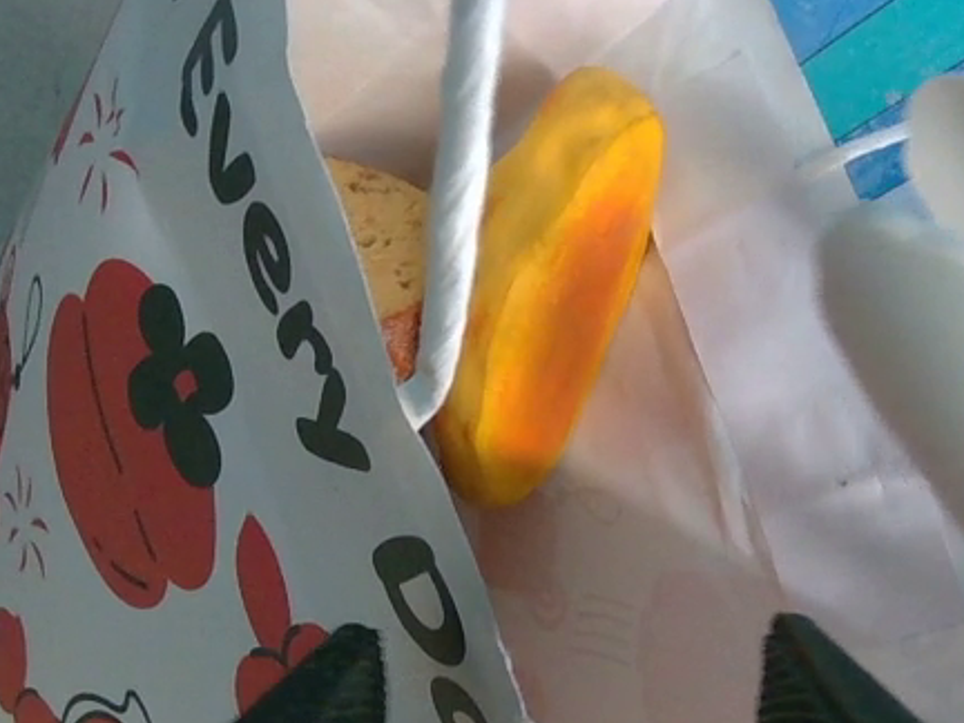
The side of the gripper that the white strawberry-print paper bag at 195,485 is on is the left.
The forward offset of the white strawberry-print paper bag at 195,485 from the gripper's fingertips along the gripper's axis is 3.7 centimetres.
